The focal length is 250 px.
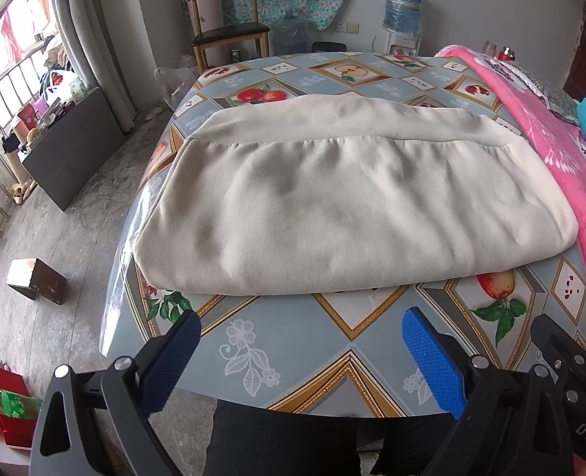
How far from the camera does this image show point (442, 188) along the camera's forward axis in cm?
21.4

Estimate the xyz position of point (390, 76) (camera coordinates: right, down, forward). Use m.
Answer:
(0.201, -0.339, 0.420)

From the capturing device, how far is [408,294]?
0.186 metres

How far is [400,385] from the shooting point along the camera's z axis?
0.151 m

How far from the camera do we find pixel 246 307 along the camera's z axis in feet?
0.616

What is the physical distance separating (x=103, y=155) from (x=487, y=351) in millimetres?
1634

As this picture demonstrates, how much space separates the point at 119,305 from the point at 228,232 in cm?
13.5

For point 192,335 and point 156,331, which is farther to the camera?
point 156,331

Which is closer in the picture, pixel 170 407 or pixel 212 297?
pixel 212 297

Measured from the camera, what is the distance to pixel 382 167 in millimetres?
226

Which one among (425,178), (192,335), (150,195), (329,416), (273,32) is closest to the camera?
(192,335)

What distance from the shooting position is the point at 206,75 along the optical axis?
1.538ft

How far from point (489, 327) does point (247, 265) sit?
0.214 metres

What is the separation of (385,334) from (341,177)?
0.142 metres

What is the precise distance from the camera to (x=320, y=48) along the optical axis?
131.2 cm

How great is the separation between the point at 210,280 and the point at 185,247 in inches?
1.42

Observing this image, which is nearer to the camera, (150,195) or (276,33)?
(150,195)

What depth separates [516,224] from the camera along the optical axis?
7.27 inches

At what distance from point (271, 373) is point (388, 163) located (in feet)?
0.695

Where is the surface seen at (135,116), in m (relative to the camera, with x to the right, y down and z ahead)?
(-1.067, -0.820, 1.318)

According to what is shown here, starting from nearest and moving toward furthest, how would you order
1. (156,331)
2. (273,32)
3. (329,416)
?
(329,416) < (156,331) < (273,32)

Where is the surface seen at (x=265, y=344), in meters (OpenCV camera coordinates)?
(-0.021, 0.079, 0.174)

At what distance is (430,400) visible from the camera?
5.58 inches
